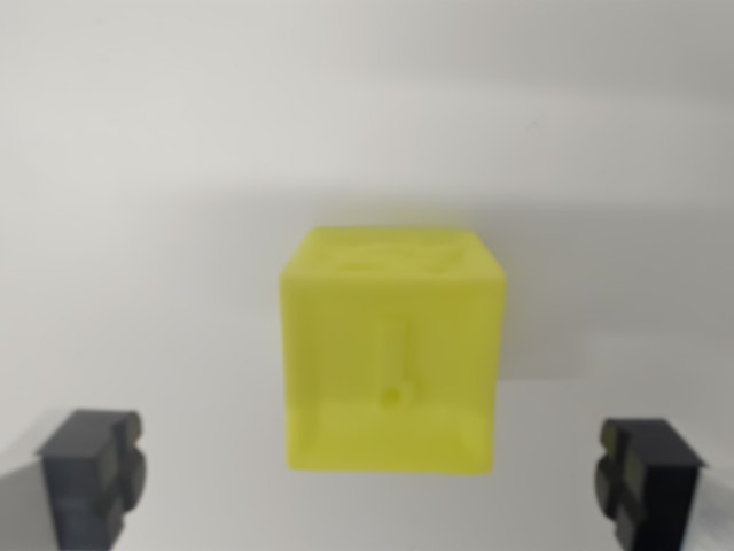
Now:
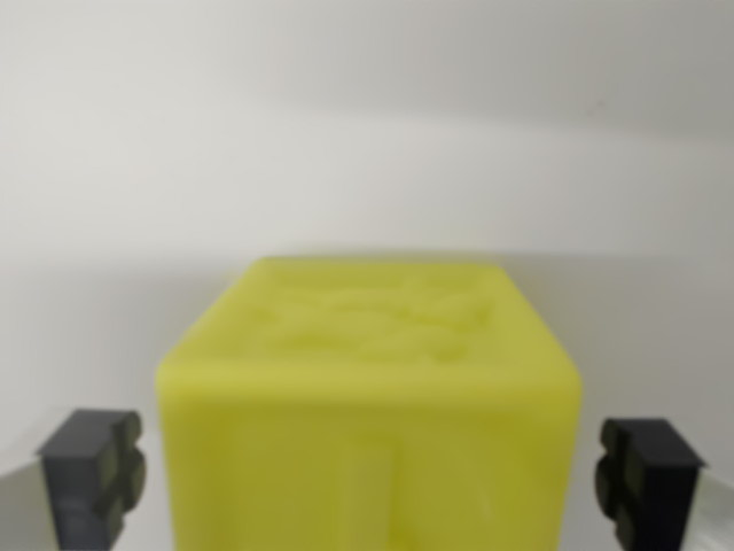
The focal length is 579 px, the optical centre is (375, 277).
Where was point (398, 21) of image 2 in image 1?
[404, 72]
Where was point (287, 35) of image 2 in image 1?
[333, 81]
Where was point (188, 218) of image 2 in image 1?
[267, 201]
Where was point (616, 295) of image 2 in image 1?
[550, 248]
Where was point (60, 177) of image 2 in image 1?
[184, 175]
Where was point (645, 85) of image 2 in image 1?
[562, 110]
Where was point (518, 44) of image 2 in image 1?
[481, 85]
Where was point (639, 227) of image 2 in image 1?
[563, 202]
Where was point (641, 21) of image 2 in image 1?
[558, 69]
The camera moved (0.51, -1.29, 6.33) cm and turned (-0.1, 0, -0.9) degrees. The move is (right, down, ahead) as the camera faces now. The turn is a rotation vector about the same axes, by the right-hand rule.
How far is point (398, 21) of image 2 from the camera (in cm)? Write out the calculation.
Match in image 1: (404, 72)
Lens distortion: small
With the camera's turn undone = (404, 72) rotated by (0.1, 0, 0.9) degrees = (407, 71)
Parallax in y = 71 − 21 = 50 px
Pixels from centre = 71 − 277 = -206 px
Depth = (focal length × move down − pixels from centre × move ahead) / parallax = (579 × (-1.29) − (-206) × 6.33) / 50 = (-746.91 − (-1303.98)) / 50 = 557.07 / 50 = 11.1 cm
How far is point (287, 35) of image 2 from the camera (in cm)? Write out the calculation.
Match in image 1: (333, 81)
Lens distortion: small
With the camera's turn undone = (333, 81) rotated by (0.1, 0, 0.9) degrees = (336, 79)
Parallax in x = 336 − 287 = 49 px
Pixels from centre = 336 − 375 = -39 px
Depth = (focal length × move right − pixels from centre × move ahead) / parallax = (579 × 0.51 − (-39) × 6.33) / 49 = (295.29 − (-246.87)) / 49 = 542.16 / 49 = 11.1 cm
